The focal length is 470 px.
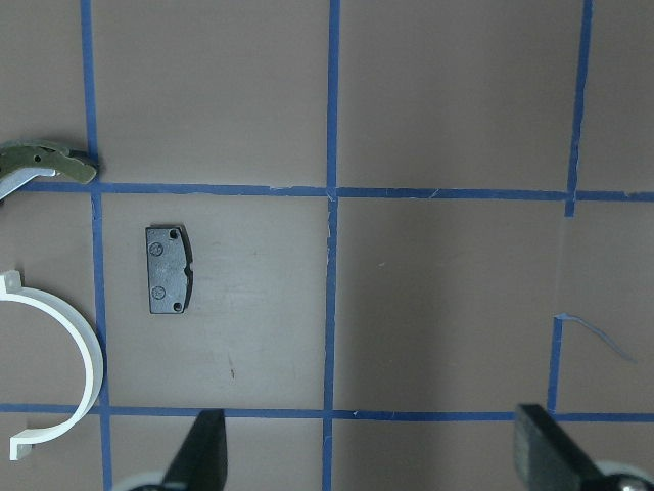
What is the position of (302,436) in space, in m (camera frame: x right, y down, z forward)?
(-0.029, 0.206, 0.517)

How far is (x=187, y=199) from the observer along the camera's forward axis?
479 millimetres

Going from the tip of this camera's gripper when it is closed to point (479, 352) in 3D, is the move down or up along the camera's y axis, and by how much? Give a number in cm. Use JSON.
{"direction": "down", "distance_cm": 5.4}

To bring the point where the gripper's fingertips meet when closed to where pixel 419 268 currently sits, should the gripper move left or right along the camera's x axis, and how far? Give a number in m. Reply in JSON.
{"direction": "right", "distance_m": 0.080}

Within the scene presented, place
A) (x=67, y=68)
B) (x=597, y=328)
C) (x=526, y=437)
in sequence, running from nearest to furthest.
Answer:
(x=526, y=437) < (x=67, y=68) < (x=597, y=328)

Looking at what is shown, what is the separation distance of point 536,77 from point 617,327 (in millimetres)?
274

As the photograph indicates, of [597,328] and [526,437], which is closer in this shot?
[526,437]

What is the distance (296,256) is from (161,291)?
14.1 centimetres

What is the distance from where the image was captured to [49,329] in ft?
1.634

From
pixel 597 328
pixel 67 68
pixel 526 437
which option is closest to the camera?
pixel 526 437

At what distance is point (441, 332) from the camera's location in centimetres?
50.0

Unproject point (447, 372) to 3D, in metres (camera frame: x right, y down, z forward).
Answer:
(0.125, 0.134, 0.507)

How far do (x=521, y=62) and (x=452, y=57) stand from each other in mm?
68

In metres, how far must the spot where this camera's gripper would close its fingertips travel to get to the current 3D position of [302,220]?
0.336

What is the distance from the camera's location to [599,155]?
475 millimetres

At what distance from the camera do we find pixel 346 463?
1.710 feet

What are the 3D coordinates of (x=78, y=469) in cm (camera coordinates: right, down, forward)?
(-27.8, 24.5, 52.1)

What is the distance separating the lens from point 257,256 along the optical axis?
48.8 cm

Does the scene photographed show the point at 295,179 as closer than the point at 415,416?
Yes

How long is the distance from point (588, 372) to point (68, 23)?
636mm

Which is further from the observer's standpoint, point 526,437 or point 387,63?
point 387,63

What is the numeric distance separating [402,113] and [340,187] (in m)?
0.095

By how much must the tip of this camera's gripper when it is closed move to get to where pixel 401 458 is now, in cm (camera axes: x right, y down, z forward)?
(6.6, 17.5, 36.1)

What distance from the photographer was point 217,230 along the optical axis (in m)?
0.484

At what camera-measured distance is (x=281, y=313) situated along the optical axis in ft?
1.630

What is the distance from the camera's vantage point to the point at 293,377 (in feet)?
1.663

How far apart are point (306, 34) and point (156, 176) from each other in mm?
203
